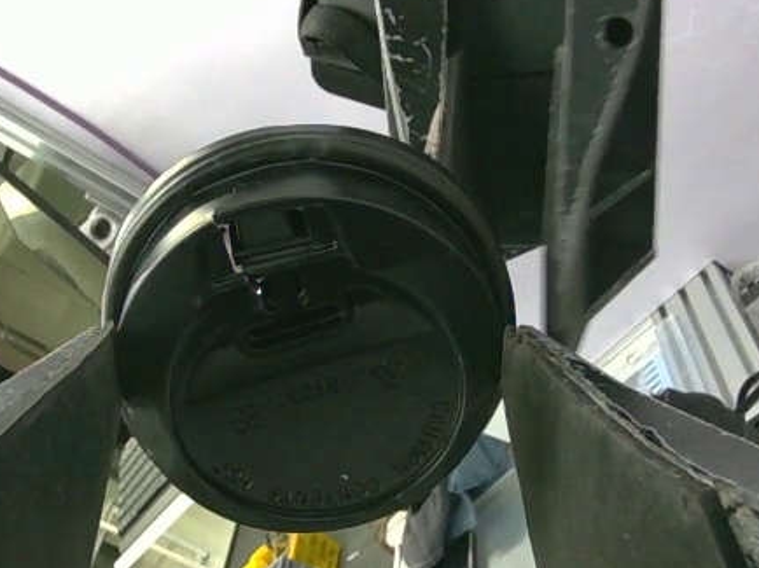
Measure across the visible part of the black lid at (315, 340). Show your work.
True size ≈ 8.5 cm
Endpoints: (272, 127), (352, 523)
Size in pixels = √((352 - 272)² + (523 - 127)²) = 404 px
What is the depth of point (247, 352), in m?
0.143
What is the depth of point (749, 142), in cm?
72.5
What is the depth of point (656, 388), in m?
0.773
